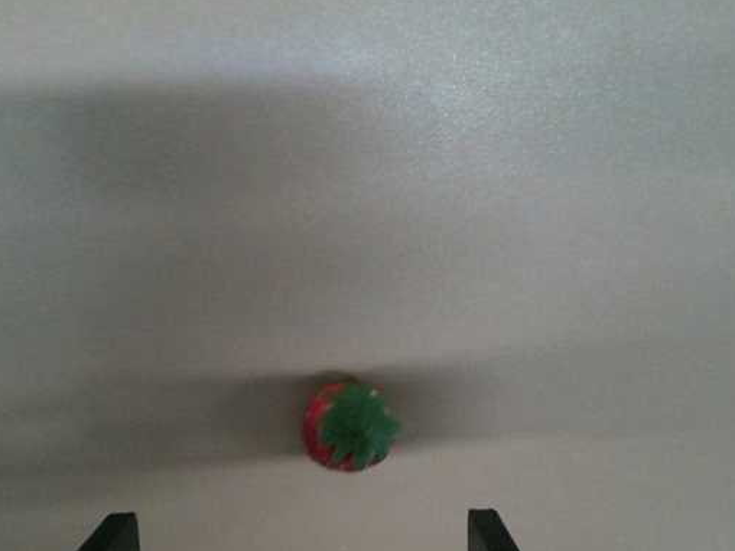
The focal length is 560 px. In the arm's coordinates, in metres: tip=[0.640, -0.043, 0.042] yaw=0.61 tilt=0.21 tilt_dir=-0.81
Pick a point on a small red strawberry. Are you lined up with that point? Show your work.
Small red strawberry: at (348, 426)
Going straight down, the gripper lands at: (306, 460)
Error right in the picture ≈ 0.015 m
Error up in the picture ≈ 0.014 m
Picture right, in the arm's axes = (cos(yaw), sin(yaw)) = (cos(0.61), sin(0.61)) = (0.820, 0.573)
Picture up, in the arm's axes = (-sin(yaw), cos(yaw)) = (-0.573, 0.820)
Move = error right · picture right + error up · picture up = 0.015 · (0.820, 0.573) + 0.014 · (-0.573, 0.820) = (0.004, 0.020) m
Target = tip + move = (0.640, -0.043) + (0.004, 0.020) = (0.644, -0.023) m
Distance to move = √(0.004² + 0.020²) = 0.02040 m
Lined up (within 0.02 m)? 0.02040 ≥ 0.02, so no
